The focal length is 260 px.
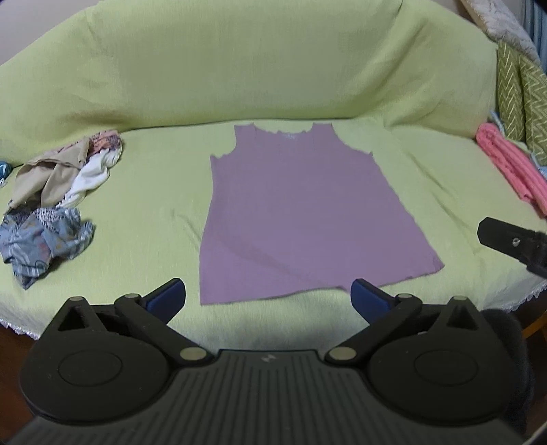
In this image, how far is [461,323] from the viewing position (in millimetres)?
73

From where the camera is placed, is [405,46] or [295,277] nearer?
[295,277]

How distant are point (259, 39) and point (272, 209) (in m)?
0.44

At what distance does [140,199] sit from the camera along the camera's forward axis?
432 millimetres

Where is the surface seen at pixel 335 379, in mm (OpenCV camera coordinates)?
(15, 37, 51)

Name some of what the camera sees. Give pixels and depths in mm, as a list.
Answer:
- green sofa cover (154, 191): 448 mm

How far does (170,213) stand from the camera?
1.333ft

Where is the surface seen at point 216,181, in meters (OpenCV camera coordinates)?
(-0.100, -0.075, 0.462)

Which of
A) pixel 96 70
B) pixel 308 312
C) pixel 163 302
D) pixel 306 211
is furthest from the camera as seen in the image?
pixel 96 70

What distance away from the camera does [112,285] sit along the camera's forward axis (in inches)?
12.06

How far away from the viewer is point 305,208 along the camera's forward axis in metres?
0.42

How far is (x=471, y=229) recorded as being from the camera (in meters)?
0.41

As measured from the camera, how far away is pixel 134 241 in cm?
36.5

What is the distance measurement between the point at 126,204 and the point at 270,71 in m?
0.47

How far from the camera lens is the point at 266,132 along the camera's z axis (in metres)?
0.61

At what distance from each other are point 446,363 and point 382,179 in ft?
1.61

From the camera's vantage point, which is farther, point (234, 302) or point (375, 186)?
point (375, 186)

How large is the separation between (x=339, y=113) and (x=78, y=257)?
740mm
